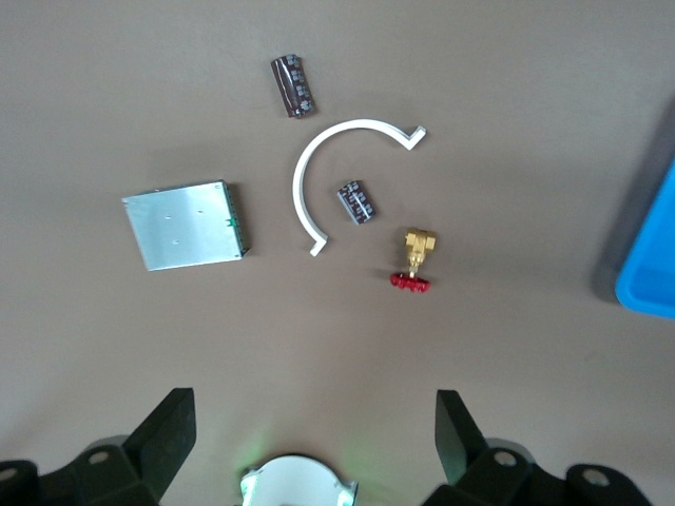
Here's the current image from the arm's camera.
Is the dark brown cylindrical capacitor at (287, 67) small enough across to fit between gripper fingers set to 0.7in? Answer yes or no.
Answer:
no
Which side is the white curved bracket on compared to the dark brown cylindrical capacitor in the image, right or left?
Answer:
right
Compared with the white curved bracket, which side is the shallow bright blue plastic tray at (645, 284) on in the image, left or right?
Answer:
right
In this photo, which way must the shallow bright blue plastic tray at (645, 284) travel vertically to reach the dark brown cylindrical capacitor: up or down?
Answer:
up
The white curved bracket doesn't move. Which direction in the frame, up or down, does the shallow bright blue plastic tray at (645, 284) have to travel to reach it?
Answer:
up
